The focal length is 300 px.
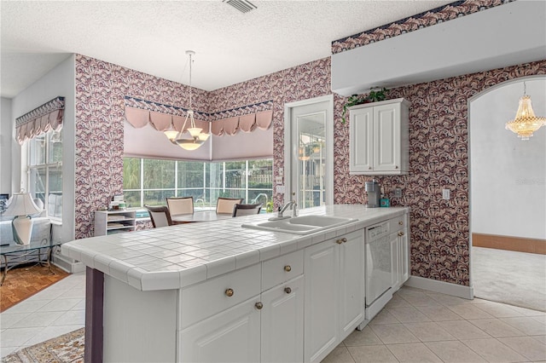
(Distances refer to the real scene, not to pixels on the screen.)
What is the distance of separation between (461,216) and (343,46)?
2.46 m

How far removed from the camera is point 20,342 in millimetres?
2398

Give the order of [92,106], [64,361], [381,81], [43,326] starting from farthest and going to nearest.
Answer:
[92,106] → [381,81] → [43,326] → [64,361]

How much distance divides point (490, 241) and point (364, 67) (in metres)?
4.24

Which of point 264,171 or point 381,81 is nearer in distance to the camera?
point 381,81

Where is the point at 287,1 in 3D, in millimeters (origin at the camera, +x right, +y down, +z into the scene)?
(140, -1790, 3008)

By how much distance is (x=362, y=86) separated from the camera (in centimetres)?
368

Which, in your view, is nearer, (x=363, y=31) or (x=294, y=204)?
(x=294, y=204)

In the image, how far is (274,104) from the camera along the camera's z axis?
503 cm

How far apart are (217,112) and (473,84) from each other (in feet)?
13.9

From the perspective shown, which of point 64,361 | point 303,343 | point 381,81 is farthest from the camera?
point 381,81

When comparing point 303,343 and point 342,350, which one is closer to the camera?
point 303,343

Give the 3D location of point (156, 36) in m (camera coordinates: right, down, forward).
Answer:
(-1.43, -1.79, 3.73)

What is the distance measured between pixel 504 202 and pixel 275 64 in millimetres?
4644

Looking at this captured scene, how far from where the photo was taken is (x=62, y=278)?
4.01 m

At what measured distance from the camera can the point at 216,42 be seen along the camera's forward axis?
3.91 m

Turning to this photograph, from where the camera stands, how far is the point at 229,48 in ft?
13.5

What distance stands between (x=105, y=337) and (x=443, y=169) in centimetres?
349

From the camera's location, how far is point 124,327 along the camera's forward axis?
136cm

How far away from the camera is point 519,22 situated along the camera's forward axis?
2.70 meters

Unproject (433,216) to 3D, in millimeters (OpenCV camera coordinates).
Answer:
(1855, 399, 3498)

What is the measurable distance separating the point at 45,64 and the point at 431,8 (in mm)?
5390

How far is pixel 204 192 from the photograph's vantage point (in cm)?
624
